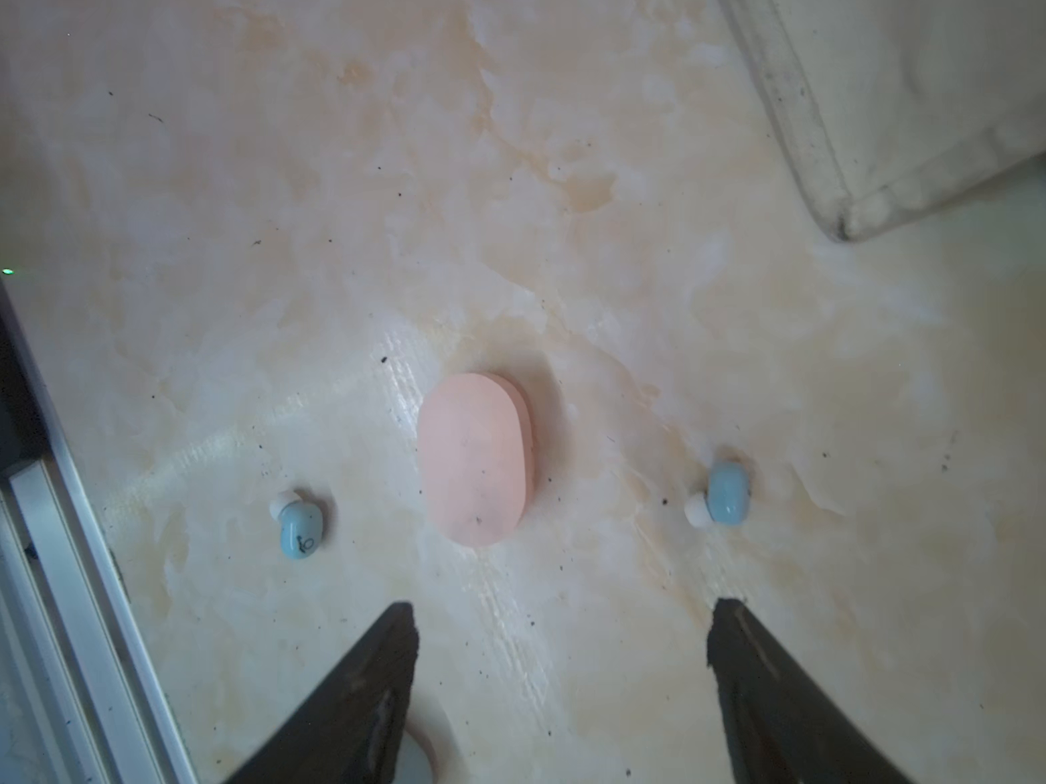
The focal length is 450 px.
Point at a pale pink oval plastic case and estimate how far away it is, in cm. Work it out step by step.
Pixel: (473, 419)
Opposite edges: (418, 460), (532, 460)
Size in the image = 532 - 418 = 114 px
Physical size ≈ 4.3 cm
Depth = focal length × physical size / size in the image = 450 × 4.3 / 114 = 17.0 cm
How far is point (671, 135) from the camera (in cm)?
17.6
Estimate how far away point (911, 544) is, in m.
0.165
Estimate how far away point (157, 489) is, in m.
0.212
